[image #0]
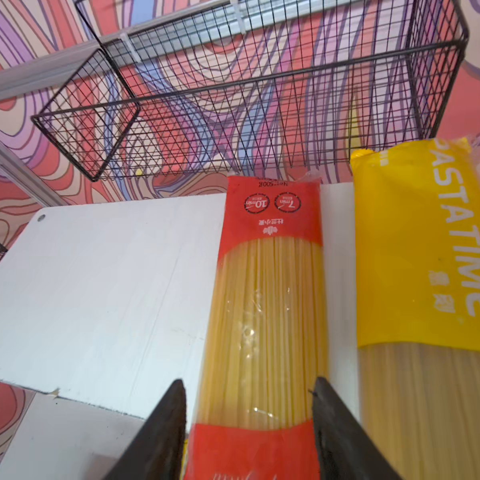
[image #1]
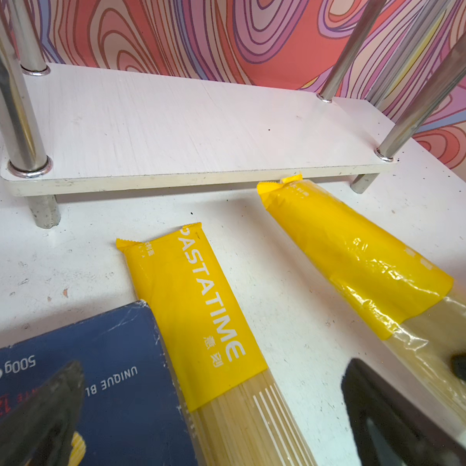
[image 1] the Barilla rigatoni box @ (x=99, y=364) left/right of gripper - Left.
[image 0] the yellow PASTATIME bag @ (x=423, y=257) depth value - 15.3 cm.
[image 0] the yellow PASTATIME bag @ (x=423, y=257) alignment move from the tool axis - Right by 10.4 cm, then up by 1.0 cm.
